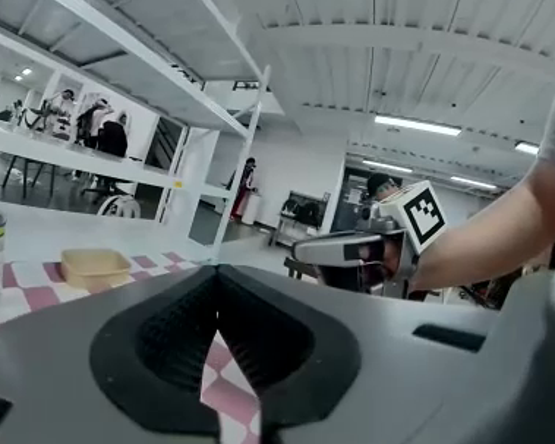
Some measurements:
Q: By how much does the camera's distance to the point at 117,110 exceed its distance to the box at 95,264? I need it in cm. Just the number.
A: 260
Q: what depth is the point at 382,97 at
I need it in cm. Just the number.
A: 298
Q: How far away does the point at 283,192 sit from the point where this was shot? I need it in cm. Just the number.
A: 503
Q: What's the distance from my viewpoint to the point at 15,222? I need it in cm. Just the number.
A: 52
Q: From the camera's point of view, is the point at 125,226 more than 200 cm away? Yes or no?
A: No
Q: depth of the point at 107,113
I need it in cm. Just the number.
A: 244
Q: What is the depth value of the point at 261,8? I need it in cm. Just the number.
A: 160
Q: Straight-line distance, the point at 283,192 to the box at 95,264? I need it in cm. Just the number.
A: 467
